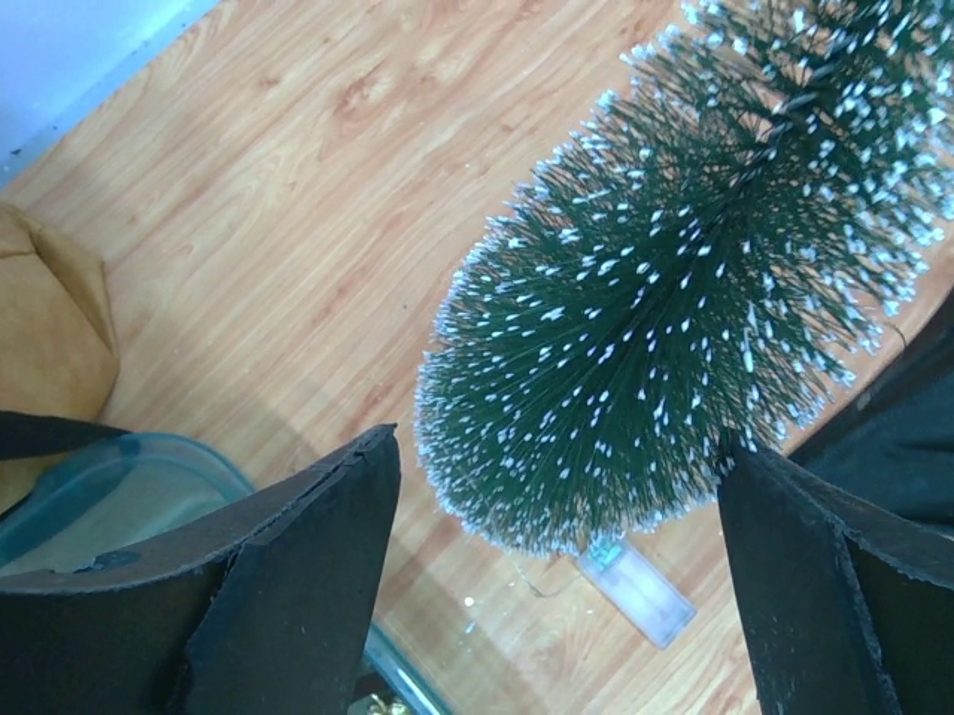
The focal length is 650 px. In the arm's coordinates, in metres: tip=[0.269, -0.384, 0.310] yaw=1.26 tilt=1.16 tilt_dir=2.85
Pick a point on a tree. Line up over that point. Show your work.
Tree: pixel (732, 212)
Where the gripper would land: (555, 439)
Gap right in the image ≈ 0.035 m
Gap up in the image ≈ 0.036 m
Image right, in the arm's axes = (cos(yaw), sin(yaw)) = (cos(1.26), sin(1.26)) = (0.306, 0.952)
Image up, in the arm's axes = (-sin(yaw), cos(yaw)) = (-0.952, 0.306)
Move = gap right × image right + gap up × image up = 0.035 × (0.306, 0.952) + 0.036 × (-0.952, 0.306) = (-0.024, 0.044) m
Target = tip + move = (0.269, -0.384) + (-0.024, 0.044) = (0.245, -0.340) m
Length of the move = √((-0.024)² + 0.044²) = 0.050 m
Lined up before moving (within 0.02 m)? 0.050 ≥ 0.02, so no
